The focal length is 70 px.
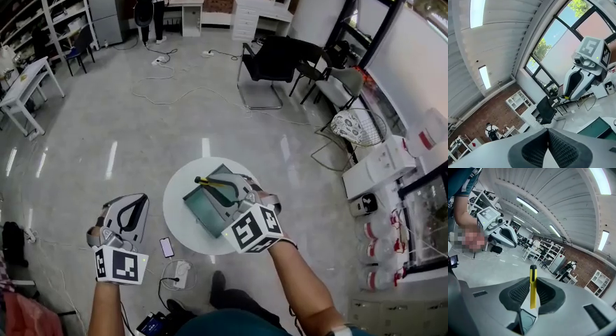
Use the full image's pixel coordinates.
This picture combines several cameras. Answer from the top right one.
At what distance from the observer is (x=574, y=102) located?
8.227ft

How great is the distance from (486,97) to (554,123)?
3.750 m

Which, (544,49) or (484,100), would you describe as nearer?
(544,49)

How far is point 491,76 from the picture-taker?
3255 mm

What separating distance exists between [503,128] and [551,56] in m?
4.508

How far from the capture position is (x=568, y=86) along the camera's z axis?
0.703 ft

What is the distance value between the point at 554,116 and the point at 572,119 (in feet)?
3.739

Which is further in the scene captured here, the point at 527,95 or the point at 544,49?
the point at 527,95

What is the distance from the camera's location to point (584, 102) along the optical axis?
197.8cm

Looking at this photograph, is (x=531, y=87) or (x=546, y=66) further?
(x=531, y=87)

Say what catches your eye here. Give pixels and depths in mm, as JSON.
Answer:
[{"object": "box", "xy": [601, 128], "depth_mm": 297}]

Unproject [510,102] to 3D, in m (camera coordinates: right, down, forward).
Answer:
(-1.319, 1.066, 4.184)

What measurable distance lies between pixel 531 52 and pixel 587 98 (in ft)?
10.697

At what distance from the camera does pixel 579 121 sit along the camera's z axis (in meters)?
1.465

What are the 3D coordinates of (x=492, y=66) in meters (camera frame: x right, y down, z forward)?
(-1.653, -0.742, 2.824)

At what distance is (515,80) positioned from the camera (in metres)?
4.792

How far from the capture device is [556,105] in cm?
271.5

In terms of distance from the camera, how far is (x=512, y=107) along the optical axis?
13.337ft
